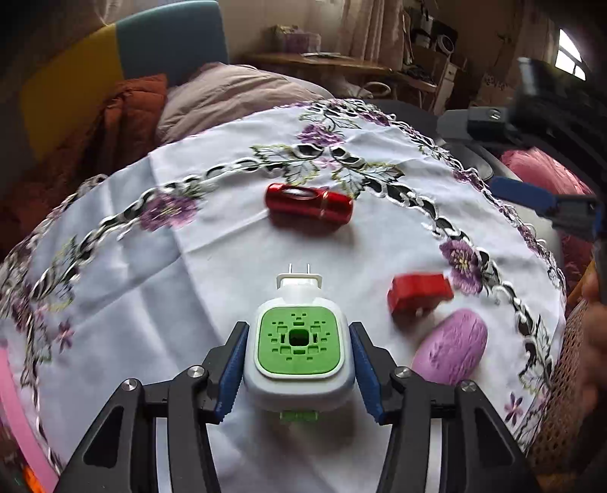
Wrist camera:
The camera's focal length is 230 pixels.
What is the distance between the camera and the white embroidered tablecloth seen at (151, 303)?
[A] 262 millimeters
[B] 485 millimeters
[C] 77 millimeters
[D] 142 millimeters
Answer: [D]
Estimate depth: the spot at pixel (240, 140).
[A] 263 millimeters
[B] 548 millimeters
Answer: [A]
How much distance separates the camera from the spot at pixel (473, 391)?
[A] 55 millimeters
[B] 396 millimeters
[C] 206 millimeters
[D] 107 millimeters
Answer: [A]
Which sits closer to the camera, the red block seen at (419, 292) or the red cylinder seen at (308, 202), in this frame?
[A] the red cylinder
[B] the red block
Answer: [B]
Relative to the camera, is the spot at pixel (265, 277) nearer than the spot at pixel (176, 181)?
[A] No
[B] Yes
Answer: [B]
